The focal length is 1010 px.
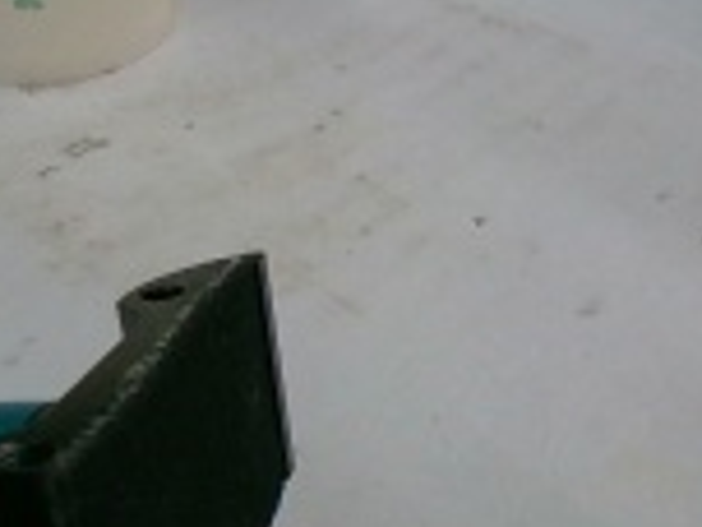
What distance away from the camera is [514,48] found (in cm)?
24.3

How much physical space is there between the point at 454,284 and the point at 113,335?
0.06 metres

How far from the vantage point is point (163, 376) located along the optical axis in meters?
0.09

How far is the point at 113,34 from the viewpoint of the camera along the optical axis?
0.792 feet

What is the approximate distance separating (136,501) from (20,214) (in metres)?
0.14

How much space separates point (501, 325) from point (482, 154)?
0.05 meters

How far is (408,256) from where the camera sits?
0.614ft

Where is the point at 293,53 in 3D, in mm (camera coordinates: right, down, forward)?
(-12, -48, 247)

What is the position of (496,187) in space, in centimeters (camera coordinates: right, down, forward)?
(2.9, -1.5, 20.2)

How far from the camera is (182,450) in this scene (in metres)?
0.09

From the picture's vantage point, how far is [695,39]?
242mm

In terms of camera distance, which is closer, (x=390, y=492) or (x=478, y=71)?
(x=390, y=492)

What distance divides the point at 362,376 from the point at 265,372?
0.191ft

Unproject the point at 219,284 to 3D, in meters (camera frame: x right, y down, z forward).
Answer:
(-0.012, 0.002, 0.099)

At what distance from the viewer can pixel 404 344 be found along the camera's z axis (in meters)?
0.17

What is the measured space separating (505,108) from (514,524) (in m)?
0.11

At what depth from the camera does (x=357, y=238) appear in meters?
0.19

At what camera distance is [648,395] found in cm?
15.6

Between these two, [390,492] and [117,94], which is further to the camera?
[117,94]

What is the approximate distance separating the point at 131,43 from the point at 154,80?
0.037ft
